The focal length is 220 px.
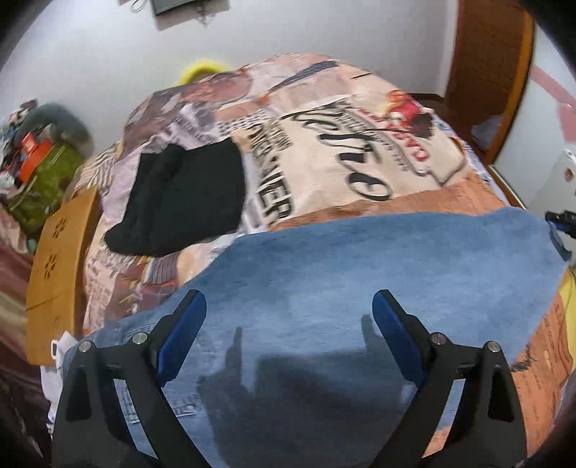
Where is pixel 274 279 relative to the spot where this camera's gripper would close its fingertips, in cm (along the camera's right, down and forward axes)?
(-1.2, 0.5, 5.6)

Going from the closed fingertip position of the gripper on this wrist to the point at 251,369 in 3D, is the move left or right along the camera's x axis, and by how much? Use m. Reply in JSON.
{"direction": "left", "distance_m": 0.027}

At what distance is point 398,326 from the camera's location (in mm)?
79

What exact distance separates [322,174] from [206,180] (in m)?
0.206

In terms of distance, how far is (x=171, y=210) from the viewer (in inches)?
13.33

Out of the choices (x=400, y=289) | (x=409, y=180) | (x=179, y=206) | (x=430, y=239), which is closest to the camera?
(x=400, y=289)

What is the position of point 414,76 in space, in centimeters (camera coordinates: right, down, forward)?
(111.3, -138.4, 135.1)

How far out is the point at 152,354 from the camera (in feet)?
0.197

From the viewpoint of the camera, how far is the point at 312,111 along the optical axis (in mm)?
378

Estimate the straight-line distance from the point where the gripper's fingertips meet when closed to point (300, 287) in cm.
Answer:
4.4

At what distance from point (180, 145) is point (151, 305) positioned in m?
0.334

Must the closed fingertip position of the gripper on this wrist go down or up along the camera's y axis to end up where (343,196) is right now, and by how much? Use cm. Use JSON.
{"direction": "up", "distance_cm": 8.0}

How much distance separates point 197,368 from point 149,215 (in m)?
0.276

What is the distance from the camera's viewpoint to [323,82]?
1.481 ft

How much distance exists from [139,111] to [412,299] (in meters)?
0.752

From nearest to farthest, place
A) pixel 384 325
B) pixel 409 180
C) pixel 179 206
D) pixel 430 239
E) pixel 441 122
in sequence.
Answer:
pixel 384 325 → pixel 430 239 → pixel 409 180 → pixel 179 206 → pixel 441 122

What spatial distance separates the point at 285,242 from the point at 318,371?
12.0cm

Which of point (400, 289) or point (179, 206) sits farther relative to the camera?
point (179, 206)

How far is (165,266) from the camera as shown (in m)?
0.299

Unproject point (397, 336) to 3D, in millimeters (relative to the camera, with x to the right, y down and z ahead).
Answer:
(47, 44, 79)

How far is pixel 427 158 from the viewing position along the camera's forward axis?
0.295 meters

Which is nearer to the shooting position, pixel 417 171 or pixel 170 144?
pixel 417 171

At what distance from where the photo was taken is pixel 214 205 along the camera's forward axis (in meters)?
0.324

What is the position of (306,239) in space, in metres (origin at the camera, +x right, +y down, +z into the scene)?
(0.016, 0.006, 0.205)

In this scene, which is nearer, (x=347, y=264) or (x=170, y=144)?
(x=347, y=264)

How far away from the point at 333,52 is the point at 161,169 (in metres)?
1.427

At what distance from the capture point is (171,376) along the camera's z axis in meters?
0.063
